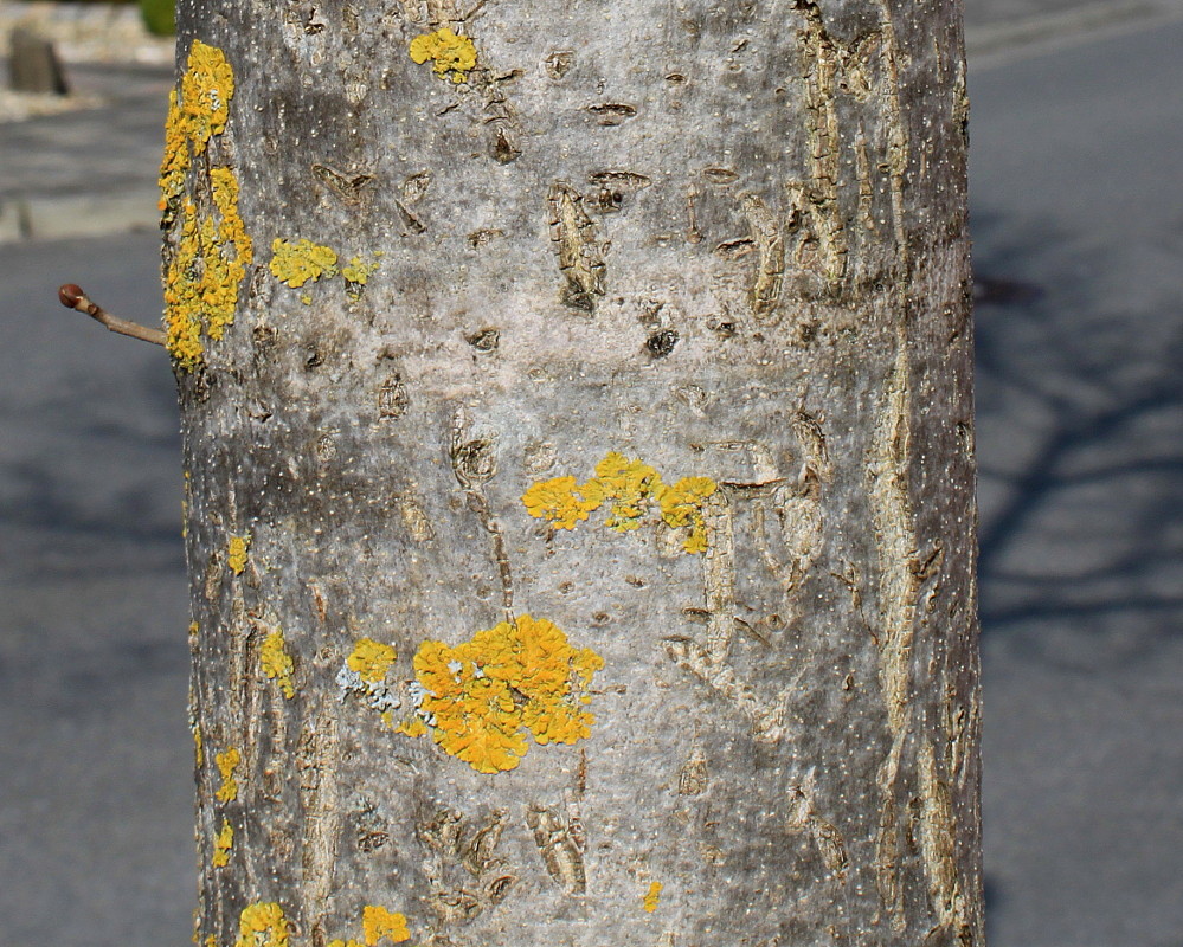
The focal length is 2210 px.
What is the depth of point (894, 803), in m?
0.585
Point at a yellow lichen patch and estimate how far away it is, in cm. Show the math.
Pixel: (200, 218)
Endpoints: (195, 367), (200, 43)
Apparent size = √((200 − 195)² + (367 − 43)²) = 324 px
True size ≈ 8.4 cm
Depth = focal length × true size / apparent size = 2210 × 8.4 / 324 = 57.3 cm
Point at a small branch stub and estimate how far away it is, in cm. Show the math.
Pixel: (105, 317)
Endpoints: (58, 290), (164, 343)
Apparent size = √((164 − 58)² + (343 − 290)²) = 119 px
True size ≈ 3.4 cm
Depth = focal length × true size / apparent size = 2210 × 3.4 / 119 = 63.1 cm
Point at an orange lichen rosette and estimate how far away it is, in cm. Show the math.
Pixel: (505, 693)
Endpoints: (400, 728), (602, 667)
Apparent size = √((602 − 400)² + (728 − 667)²) = 211 px
True size ≈ 5.3 cm
Depth = focal length × true size / apparent size = 2210 × 5.3 / 211 = 55.5 cm
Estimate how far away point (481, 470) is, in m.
0.544
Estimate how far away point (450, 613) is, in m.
0.553
